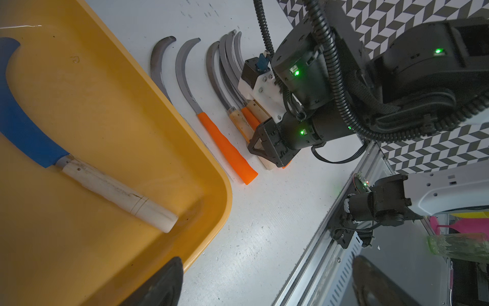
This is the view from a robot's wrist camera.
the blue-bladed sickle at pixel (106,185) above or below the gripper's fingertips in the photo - Above.
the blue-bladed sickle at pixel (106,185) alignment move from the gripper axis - Left 6.4 inches and down 0.8 inches.
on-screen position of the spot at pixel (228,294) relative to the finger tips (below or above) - Below.
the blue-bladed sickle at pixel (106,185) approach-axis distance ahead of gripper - 3.7 inches.
